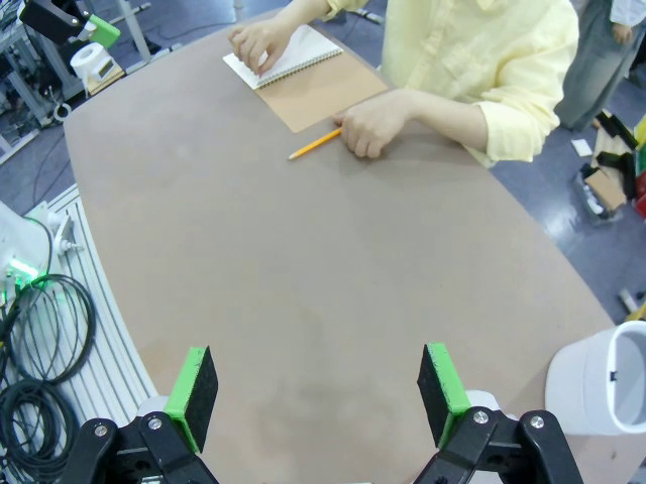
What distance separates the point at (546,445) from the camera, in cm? 7.5 cm.
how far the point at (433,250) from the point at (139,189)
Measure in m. 0.467 m.
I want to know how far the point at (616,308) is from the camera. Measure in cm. 137.2 cm.
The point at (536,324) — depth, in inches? 17.9 in.
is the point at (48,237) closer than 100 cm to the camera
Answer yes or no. Yes.
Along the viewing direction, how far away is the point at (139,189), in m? 0.544 m.
